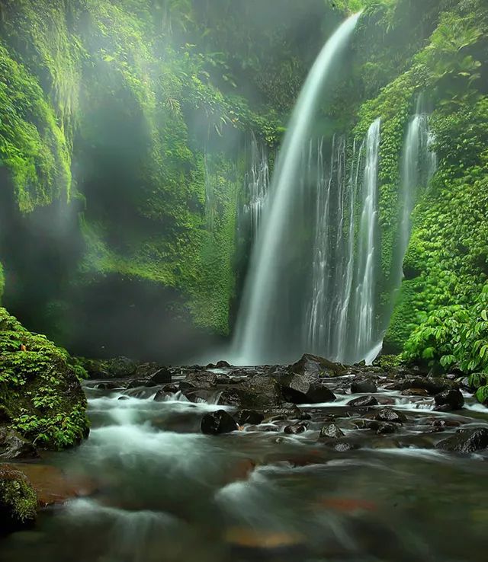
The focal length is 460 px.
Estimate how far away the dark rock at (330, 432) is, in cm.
501.6
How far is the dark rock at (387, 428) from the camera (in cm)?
520.7
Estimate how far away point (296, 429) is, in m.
5.32
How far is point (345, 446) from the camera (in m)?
4.63
